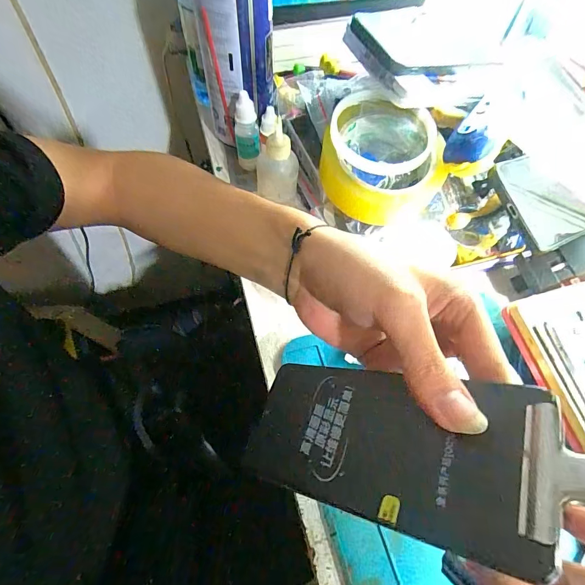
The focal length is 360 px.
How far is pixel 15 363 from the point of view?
0.35m

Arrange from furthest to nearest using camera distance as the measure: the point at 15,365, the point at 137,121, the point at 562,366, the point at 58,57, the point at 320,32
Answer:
the point at 137,121 > the point at 58,57 > the point at 320,32 > the point at 15,365 > the point at 562,366

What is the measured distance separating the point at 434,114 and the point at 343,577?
1.146 ft

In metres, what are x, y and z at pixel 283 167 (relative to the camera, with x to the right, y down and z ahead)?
(-0.007, -0.103, 0.297)

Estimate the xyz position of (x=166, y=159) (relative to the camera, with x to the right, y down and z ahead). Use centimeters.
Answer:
(-11.4, -11.9, 32.7)

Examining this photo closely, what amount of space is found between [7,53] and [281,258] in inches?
20.03

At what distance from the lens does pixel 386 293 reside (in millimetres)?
180

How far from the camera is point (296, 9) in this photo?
1.248 feet

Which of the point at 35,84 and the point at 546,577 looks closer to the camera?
the point at 546,577

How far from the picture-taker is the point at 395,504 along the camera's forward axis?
160 millimetres

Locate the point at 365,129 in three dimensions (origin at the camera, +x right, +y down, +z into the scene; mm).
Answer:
(64, -143, 318)

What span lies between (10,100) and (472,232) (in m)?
0.62

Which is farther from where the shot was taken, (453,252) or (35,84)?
(35,84)

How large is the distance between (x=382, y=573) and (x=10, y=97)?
68.7 cm

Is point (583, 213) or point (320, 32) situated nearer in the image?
point (583, 213)

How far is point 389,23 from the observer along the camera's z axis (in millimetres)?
385

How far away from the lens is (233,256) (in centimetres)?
27.8

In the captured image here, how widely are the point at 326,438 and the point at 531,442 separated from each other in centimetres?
9.7

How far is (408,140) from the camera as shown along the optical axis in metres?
0.31

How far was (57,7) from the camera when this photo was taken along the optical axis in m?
0.50

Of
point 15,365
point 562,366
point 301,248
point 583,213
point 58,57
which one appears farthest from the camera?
point 58,57

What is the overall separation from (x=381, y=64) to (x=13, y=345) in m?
0.41

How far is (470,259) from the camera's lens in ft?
1.08
